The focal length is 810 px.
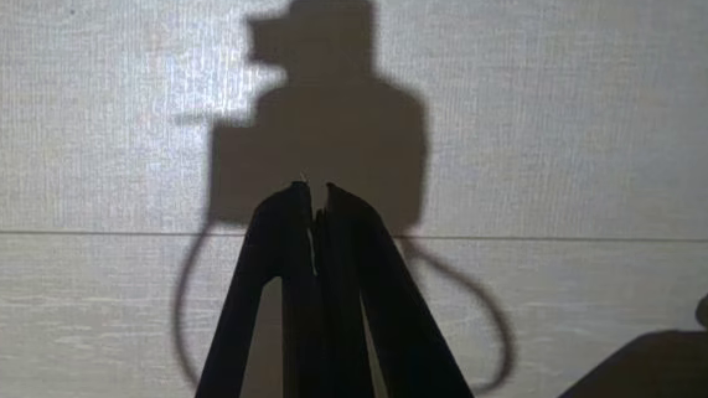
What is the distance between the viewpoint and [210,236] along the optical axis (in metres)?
0.504

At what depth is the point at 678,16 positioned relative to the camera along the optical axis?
0.519 metres

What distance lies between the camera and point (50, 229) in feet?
1.608

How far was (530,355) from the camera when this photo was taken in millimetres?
543

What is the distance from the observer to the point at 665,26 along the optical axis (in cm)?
51.8

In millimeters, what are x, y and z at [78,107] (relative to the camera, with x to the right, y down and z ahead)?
(-170, -57, 482)

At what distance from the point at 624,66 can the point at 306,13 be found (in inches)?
7.69

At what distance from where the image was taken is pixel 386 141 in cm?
50.9

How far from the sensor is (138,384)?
51.3 cm

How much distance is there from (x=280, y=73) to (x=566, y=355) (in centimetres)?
26.0

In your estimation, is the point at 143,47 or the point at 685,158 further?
the point at 685,158

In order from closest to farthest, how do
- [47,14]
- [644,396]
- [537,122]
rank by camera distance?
[47,14], [537,122], [644,396]

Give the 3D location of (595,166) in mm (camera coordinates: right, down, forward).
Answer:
(147, -19, 527)

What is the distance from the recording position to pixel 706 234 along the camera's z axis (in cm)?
54.3

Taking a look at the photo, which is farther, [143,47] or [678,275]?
[678,275]

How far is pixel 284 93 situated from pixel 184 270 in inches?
5.05

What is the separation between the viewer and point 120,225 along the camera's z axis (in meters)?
0.496

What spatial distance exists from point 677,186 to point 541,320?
0.386 feet

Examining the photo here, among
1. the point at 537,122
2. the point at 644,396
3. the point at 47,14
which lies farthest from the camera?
the point at 644,396

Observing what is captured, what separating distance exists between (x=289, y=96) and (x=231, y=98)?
3.6 centimetres

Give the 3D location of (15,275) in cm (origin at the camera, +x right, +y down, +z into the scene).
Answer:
(-21.8, 4.9, 49.2)

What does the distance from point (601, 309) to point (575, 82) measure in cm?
14.7

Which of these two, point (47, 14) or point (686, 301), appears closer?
point (47, 14)
